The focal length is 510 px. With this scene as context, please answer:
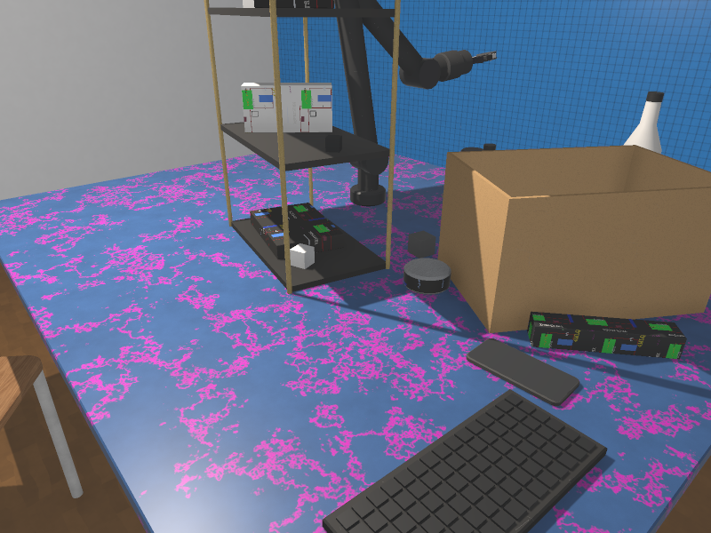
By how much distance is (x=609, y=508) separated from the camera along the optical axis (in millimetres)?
521

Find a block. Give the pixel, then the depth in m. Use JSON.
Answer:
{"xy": [302, 256], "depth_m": 0.959}

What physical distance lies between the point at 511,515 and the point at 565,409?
7.96 inches

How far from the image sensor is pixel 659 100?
1051 mm

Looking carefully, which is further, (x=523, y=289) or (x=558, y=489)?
(x=523, y=289)

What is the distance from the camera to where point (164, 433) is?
60.8 centimetres

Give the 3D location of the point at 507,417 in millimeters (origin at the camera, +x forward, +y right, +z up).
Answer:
(613, 182, -180)

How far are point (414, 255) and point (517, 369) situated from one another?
1.290 ft

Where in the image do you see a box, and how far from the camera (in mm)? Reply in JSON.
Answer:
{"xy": [300, 228], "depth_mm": 1068}

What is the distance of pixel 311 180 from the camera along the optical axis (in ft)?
4.067

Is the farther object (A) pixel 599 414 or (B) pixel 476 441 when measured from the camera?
(A) pixel 599 414

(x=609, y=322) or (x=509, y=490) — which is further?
(x=609, y=322)

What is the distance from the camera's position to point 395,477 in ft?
1.748

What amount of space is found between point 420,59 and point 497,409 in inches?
36.27

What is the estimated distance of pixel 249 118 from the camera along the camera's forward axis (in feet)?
3.279

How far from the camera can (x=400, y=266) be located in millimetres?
1006

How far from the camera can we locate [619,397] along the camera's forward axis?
0.670m

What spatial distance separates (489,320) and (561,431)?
0.759 ft

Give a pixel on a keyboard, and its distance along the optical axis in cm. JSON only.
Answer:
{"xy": [477, 476], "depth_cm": 53.8}

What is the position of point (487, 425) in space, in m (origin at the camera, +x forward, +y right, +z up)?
(0.601, 0.154, -0.185)
